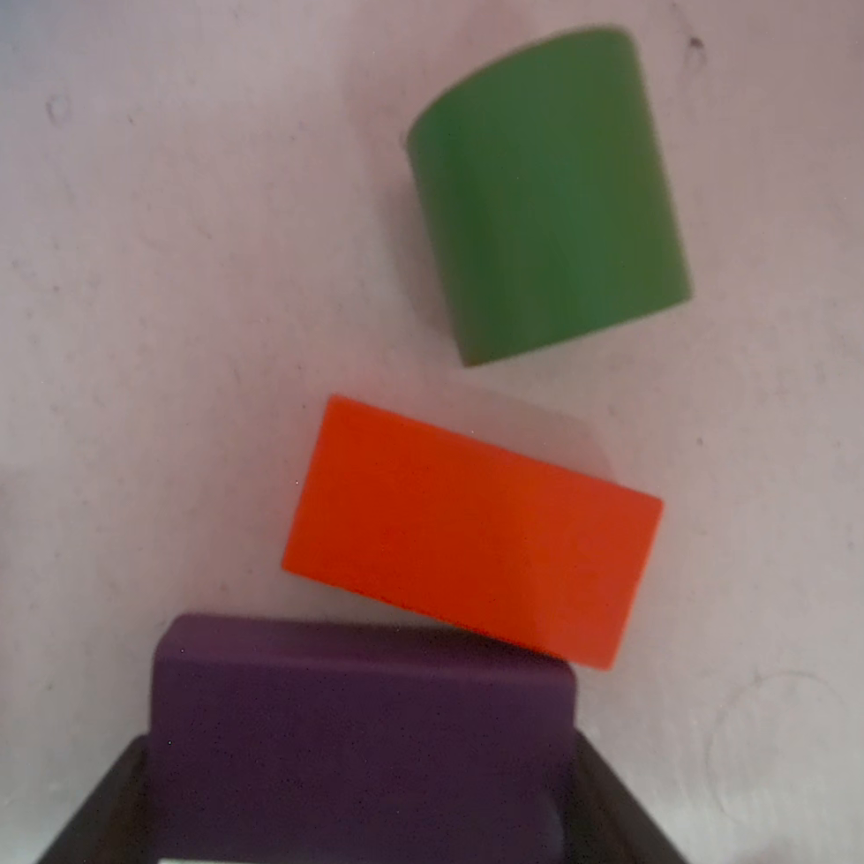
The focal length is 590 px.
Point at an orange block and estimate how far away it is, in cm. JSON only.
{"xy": [447, 527], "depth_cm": 8.6}
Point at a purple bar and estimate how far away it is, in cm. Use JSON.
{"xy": [353, 747], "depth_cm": 8.2}
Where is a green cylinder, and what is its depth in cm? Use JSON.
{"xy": [535, 159], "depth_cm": 6.8}
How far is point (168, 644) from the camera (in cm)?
8.5
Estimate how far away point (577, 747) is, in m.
0.086
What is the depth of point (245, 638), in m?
0.089
